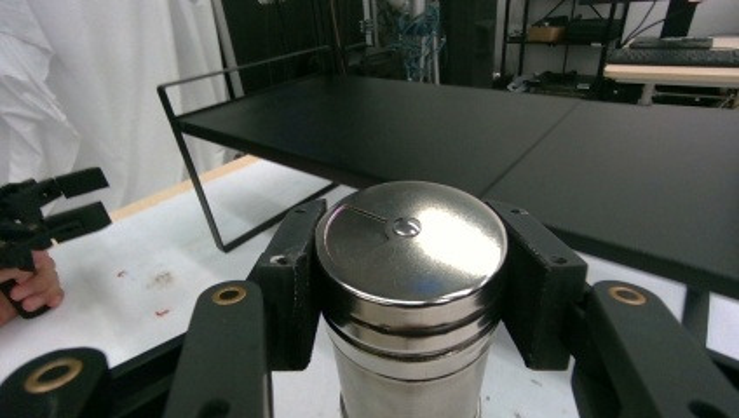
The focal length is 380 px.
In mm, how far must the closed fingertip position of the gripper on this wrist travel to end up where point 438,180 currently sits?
101

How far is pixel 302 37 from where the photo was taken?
198.2 centimetres

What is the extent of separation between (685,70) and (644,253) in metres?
1.202

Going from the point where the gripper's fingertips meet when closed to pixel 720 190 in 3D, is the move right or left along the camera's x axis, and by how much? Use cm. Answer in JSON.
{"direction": "right", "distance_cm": 15.5}

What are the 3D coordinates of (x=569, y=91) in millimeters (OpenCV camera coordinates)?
(1388, -814, 2601)

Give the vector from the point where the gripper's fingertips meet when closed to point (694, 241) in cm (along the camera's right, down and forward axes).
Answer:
(11.7, 0.4, 3.3)

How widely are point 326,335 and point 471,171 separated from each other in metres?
0.181

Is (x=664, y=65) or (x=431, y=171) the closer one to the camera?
(x=431, y=171)

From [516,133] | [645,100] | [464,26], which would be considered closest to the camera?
[516,133]

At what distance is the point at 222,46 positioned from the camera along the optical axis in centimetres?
180.4

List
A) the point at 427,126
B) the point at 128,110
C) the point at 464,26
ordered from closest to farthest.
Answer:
the point at 427,126 → the point at 128,110 → the point at 464,26

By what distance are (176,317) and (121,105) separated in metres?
1.550

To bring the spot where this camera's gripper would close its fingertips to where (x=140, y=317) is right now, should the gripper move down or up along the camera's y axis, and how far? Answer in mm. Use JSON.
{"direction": "down", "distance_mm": 91}

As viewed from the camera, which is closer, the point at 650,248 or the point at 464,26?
the point at 650,248

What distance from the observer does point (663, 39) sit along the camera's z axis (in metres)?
1.275

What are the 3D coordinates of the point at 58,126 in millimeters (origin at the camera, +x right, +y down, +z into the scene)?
(-1133, -302, 1369)

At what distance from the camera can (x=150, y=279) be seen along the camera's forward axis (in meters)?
0.388

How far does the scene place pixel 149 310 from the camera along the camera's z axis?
0.349m

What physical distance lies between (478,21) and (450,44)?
0.649 feet

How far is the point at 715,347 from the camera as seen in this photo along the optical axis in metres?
0.267

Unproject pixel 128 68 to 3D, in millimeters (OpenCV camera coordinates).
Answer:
(-973, -567, 1517)

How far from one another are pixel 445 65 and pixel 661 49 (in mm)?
1351

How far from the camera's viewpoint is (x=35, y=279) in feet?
1.104

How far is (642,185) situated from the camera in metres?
0.185

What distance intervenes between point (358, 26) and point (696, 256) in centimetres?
239.8

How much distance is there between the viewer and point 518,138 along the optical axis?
249mm

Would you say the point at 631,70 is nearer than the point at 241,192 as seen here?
No
